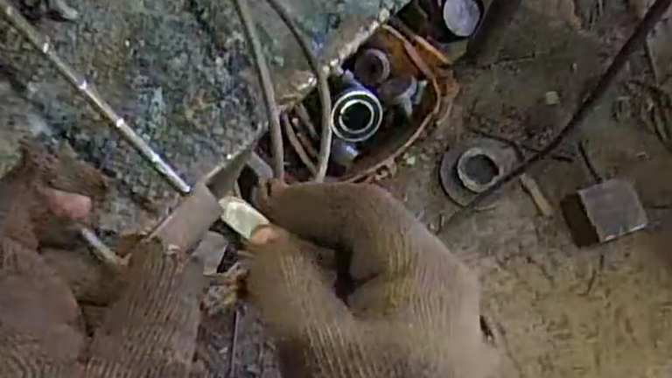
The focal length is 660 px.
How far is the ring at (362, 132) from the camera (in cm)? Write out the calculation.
Edge pixels: (356, 88), (356, 142)
Real span ≈ 9.0 cm
Span in pixels = 142 - 88 = 54 px
Distance from the camera = focal length × real span / span in pixels = 660 × 9.0 / 54 = 110.0 cm
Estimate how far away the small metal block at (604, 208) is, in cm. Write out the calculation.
Edge pixels: (567, 225), (639, 197)
Real span ≈ 13.9 cm
Span in pixels = √((639 - 567)² + (225 - 197)²) = 77 px
Distance from the camera = focal length × real span / span in pixels = 660 × 13.9 / 77 = 119.1 cm
